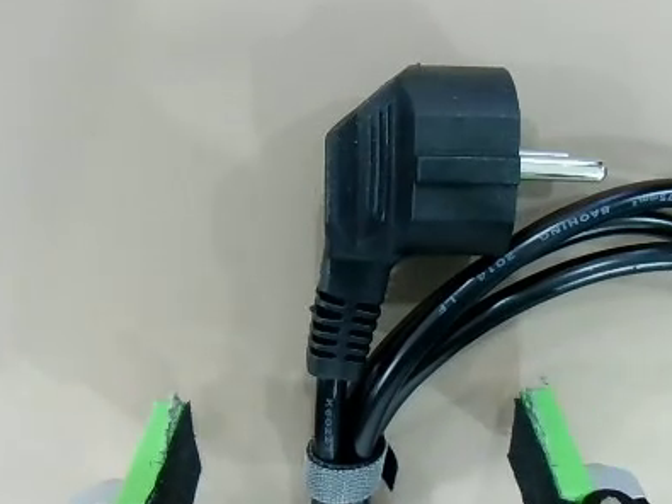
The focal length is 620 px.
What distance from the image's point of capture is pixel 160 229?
141 mm

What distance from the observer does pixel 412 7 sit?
0.418 feet

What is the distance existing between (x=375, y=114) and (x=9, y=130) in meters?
0.091

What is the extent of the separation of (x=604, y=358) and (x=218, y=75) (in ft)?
0.385

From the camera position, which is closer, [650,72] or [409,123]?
[409,123]

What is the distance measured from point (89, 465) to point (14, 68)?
0.356 feet

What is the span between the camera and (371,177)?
0.110m

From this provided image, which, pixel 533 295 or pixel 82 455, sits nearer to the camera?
pixel 533 295

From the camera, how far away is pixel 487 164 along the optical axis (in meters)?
0.105

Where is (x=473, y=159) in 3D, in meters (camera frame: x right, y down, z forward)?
(0.024, -0.016, 0.105)

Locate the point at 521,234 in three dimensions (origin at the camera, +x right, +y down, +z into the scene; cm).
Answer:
(4.0, -0.4, 12.9)

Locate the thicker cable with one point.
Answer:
(426, 164)

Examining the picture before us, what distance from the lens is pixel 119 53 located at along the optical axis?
131 mm

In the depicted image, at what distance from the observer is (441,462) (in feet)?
0.508

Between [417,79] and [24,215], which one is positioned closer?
[417,79]

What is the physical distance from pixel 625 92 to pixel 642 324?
59 millimetres

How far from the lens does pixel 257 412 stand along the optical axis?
152mm

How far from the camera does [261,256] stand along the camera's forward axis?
0.142m
